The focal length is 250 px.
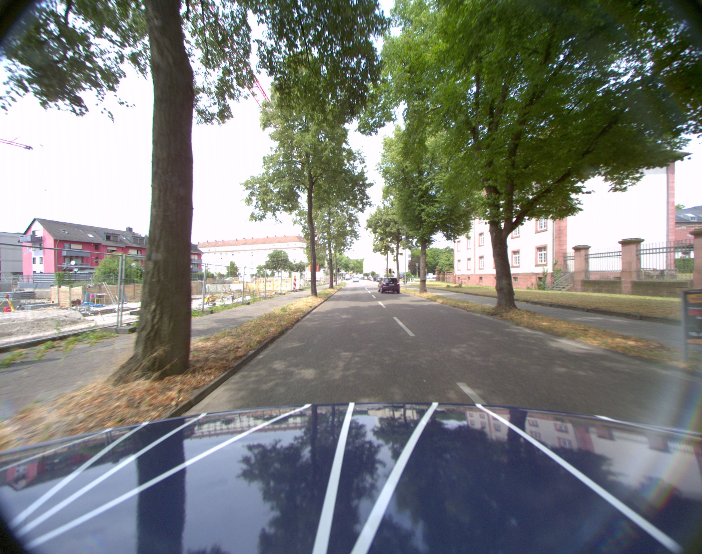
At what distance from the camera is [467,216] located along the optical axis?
1991 cm

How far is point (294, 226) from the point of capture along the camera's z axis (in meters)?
26.9

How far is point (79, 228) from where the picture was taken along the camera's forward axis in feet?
179

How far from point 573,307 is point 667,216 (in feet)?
71.0

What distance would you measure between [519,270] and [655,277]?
10.3m

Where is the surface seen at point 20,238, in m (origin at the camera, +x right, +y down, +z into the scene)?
(-82.03, -10.18, 60.95)

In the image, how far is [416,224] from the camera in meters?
21.4

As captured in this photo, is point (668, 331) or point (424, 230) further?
point (424, 230)

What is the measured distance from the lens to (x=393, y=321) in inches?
358

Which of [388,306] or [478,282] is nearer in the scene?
[388,306]

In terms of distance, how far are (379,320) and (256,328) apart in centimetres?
437

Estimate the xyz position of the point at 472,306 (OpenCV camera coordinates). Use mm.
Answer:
(6286, 1368, 12865)

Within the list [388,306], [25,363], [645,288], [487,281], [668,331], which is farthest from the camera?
[487,281]

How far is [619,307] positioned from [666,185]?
21.7 m

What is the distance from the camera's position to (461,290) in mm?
23068

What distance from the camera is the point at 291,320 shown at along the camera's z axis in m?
8.87

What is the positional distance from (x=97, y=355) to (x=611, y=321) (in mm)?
14358

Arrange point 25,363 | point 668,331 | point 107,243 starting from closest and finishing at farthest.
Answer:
point 25,363 → point 668,331 → point 107,243

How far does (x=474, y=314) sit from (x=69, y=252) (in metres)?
73.4

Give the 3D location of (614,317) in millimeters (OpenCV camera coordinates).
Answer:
(9203, 1315, 8653)

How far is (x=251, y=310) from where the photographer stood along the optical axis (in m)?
11.7

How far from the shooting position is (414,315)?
10556 mm
